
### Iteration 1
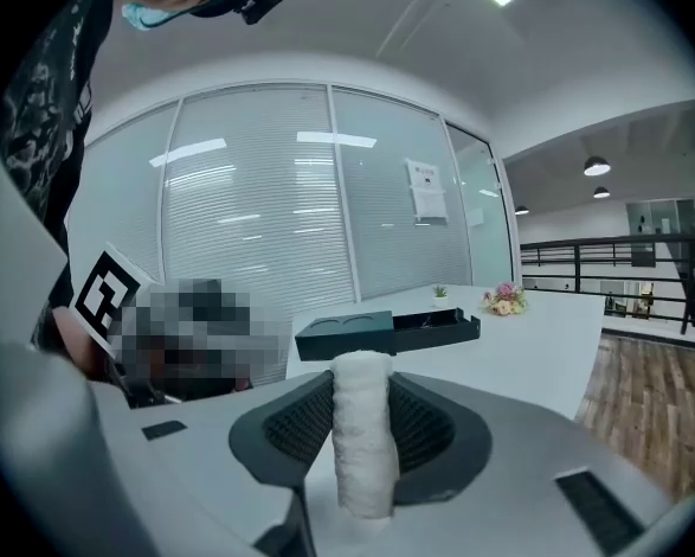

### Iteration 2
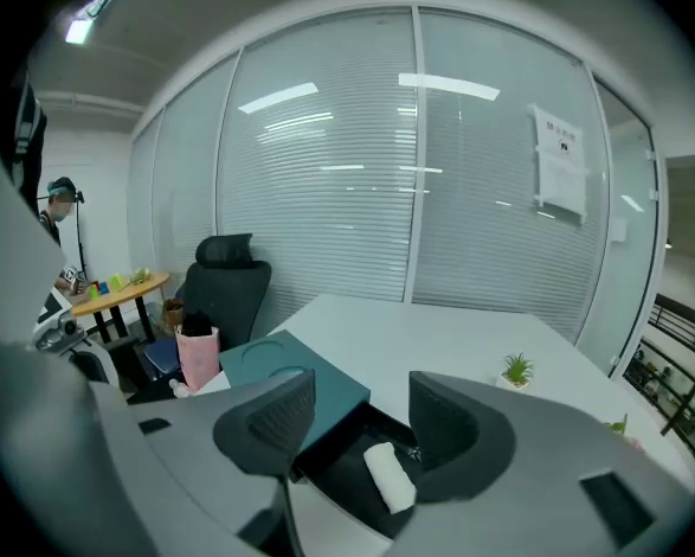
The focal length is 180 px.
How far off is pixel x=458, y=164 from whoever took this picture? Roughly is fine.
58 cm.
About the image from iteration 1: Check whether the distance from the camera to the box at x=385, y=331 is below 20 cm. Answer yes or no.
No.
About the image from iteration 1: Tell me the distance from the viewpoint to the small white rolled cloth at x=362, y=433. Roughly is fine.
9 cm.
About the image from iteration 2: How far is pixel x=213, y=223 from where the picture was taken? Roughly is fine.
95 cm.
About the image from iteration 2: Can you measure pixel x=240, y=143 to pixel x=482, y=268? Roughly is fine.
140 cm.
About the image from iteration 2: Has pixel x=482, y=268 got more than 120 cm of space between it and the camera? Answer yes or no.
No.
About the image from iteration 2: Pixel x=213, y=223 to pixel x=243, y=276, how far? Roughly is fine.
50 cm.
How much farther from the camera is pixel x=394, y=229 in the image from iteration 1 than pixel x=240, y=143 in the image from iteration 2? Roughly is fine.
39 cm.
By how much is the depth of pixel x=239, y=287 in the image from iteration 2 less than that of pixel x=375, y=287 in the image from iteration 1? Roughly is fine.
39 cm.
